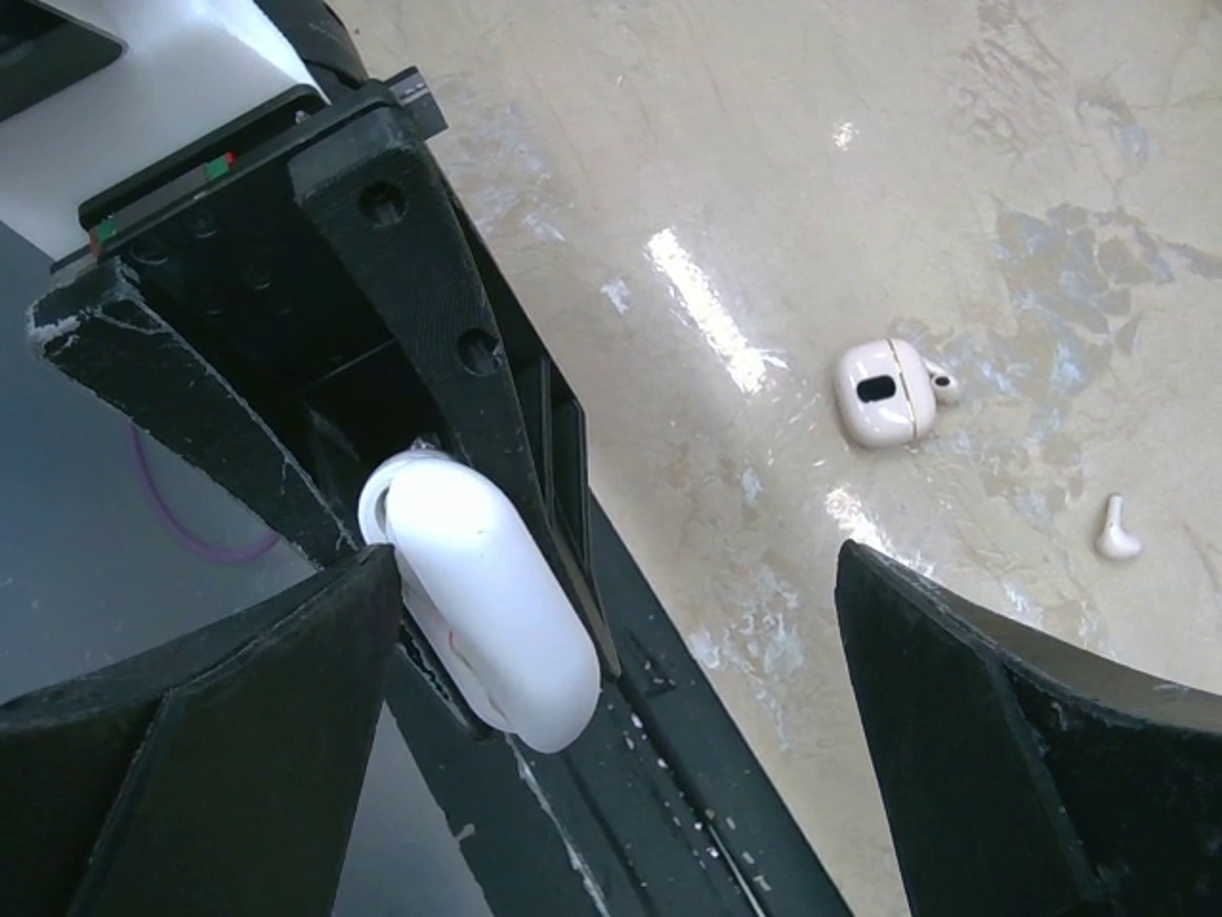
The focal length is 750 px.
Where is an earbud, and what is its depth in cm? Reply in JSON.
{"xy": [1117, 543], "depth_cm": 35.0}
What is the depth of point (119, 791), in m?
0.07
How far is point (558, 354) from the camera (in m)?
0.42
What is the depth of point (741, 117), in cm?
43.1
